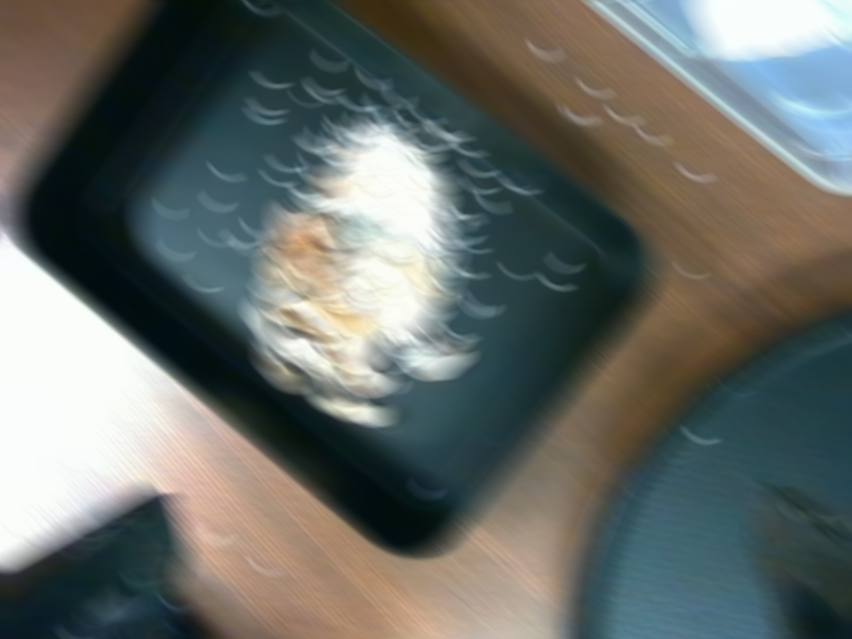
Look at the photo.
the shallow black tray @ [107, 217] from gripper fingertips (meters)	0.32
